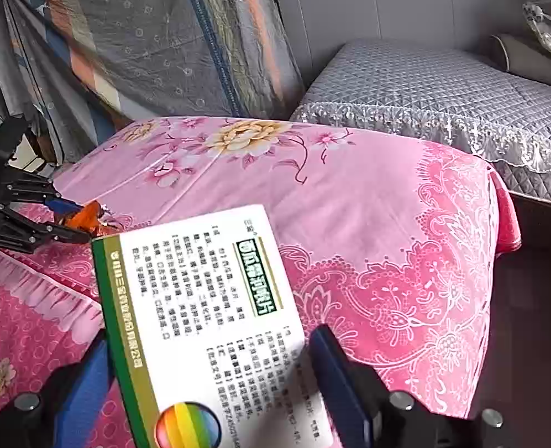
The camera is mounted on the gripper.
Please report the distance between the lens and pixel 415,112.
Looks like 32.6 in.
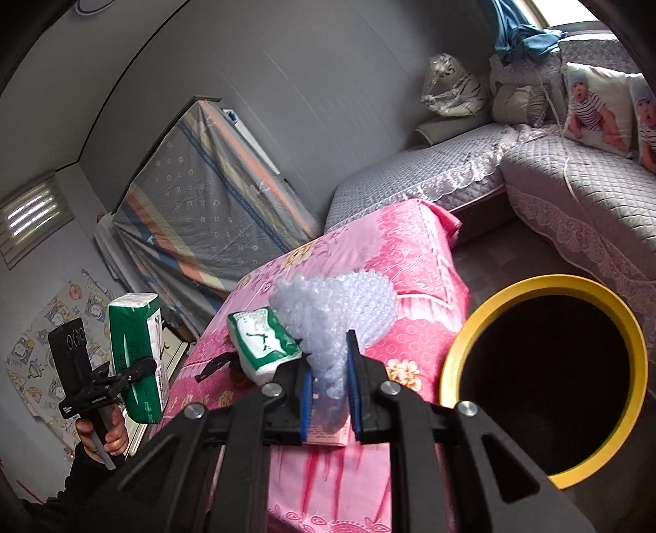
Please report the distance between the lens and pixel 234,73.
Looks like 57.3 in.
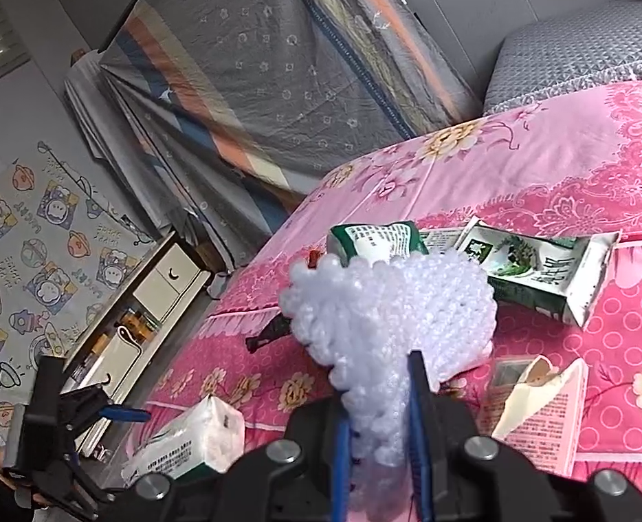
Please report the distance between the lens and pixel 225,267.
Looks like 108.4 in.
